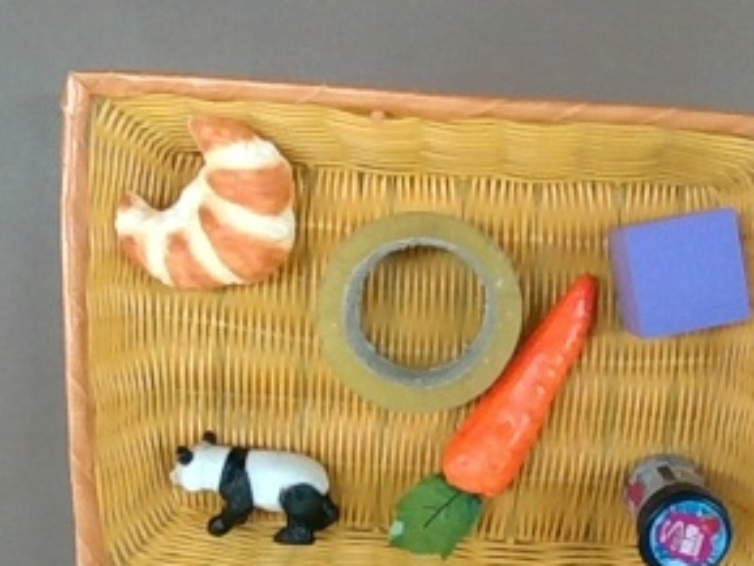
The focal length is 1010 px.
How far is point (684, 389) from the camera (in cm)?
60.5
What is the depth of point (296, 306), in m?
0.595
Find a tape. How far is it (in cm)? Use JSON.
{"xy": [395, 384], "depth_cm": 55.3}
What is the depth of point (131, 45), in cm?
57.9
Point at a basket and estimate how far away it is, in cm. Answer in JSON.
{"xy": [170, 369], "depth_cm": 59.4}
